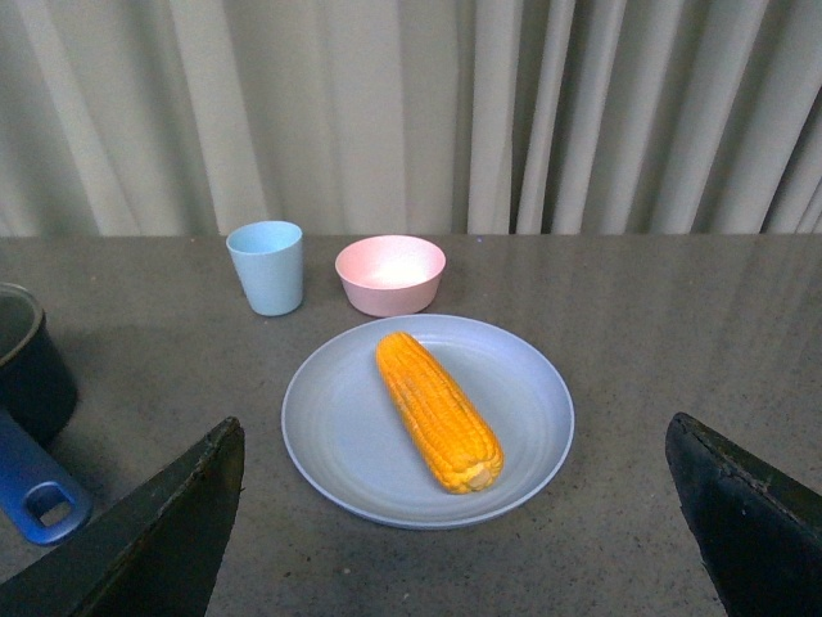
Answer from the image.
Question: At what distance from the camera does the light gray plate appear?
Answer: 16.1 in.

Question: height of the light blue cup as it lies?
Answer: 3.3 in.

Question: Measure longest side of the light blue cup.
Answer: 4.1 in.

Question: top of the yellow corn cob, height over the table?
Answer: 2.0 in.

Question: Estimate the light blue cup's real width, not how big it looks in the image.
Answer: 2.7 in.

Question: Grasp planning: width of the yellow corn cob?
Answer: 1.9 in.

